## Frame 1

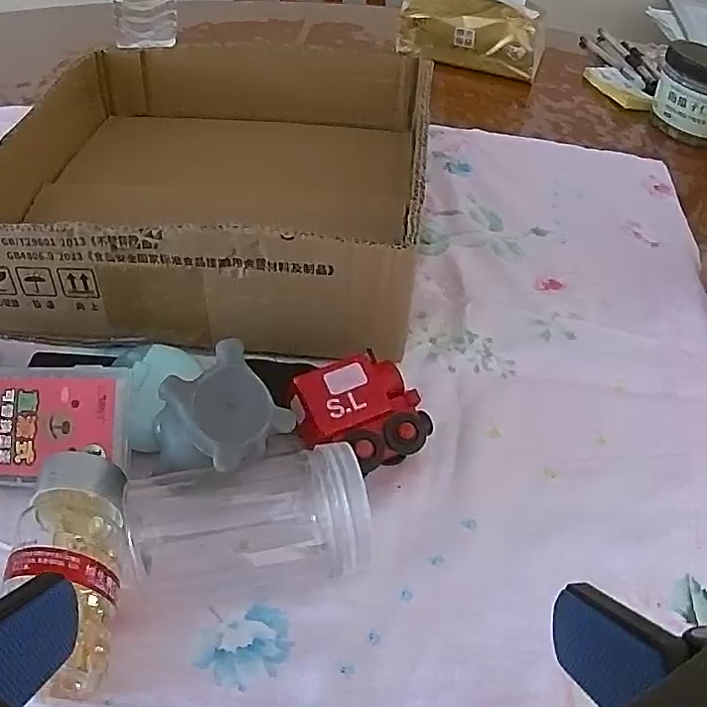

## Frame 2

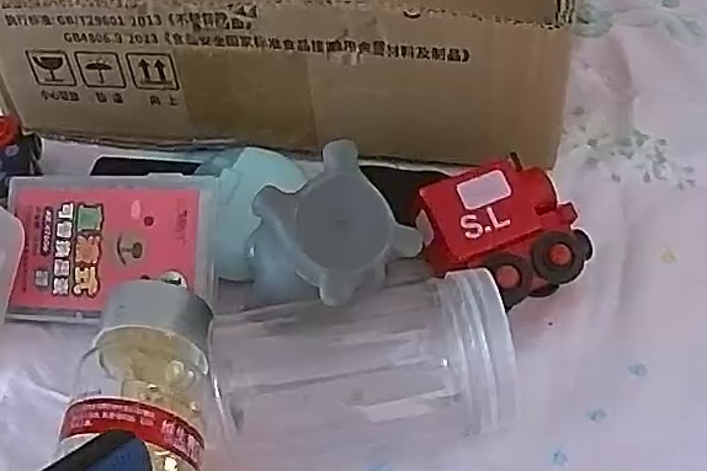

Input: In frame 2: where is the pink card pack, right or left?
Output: left
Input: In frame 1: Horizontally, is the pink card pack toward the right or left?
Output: left
